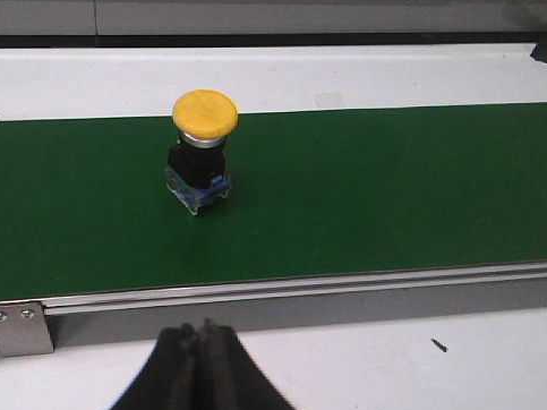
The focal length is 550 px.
> Viewed upside down, would the yellow button at (203, 113) look lower in the photo than the metal bracket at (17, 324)?
yes
> For someone opposite the camera, to bring the metal bracket closer to the yellow button at (203, 113), should I say move it to your right or left?
left
> If the yellow button at (203, 113) and the metal bracket were swept leftward together in the camera's view, which of the metal bracket or the yellow button at (203, 113) would be at the back, liable to be bumped from behind?
the yellow button
> Which is nearer to bumping into the top border of the picture: the yellow button at (203, 113) or the metal bracket?
the yellow button
